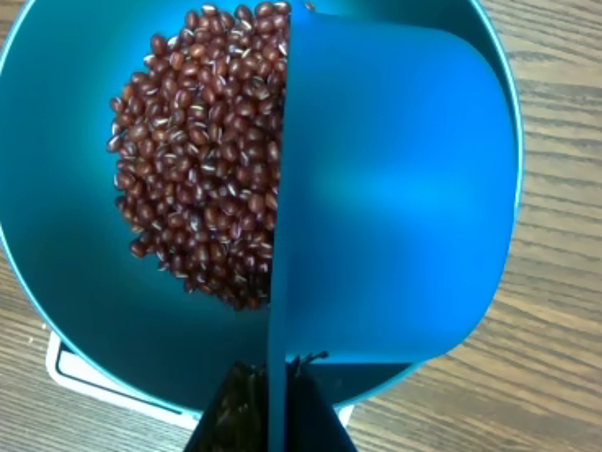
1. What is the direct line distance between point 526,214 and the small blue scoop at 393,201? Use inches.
It's about 7.6 inches.
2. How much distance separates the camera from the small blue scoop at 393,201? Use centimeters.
Estimated at 9.5 centimeters.
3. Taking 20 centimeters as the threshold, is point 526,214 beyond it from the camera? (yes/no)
Yes
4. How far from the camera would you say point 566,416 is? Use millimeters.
About 280 millimeters from the camera.
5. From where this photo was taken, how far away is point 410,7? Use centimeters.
17.7 centimeters from the camera.
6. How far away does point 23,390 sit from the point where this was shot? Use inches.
Depth: 11.0 inches.
